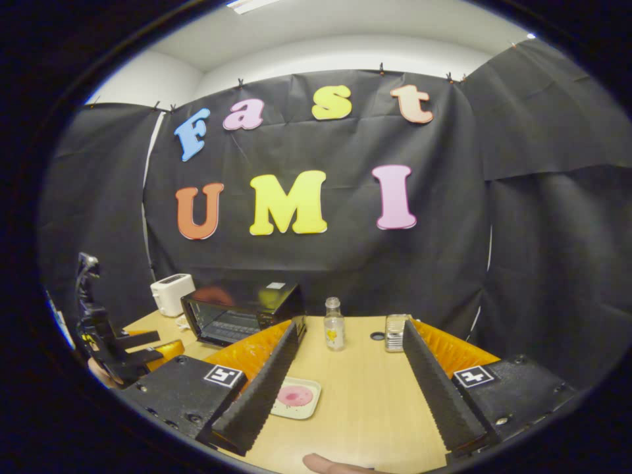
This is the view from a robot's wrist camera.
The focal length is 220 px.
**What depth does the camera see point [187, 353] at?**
About 19.8 inches from the camera.

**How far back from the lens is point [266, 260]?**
It's roughly 37.9 inches from the lens.

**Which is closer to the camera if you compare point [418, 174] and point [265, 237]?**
It's point [418, 174].

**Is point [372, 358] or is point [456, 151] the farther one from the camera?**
I think point [456, 151].

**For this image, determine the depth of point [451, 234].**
31.3 inches from the camera.

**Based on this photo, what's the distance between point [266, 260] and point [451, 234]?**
They're about 33.5 inches apart.

